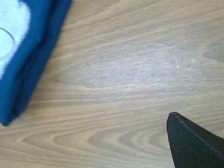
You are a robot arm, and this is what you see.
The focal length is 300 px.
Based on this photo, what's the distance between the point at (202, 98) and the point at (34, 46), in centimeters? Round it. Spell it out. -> Seventeen centimetres
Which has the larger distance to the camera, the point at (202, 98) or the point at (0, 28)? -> The point at (0, 28)
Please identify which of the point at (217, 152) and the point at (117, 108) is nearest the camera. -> The point at (217, 152)
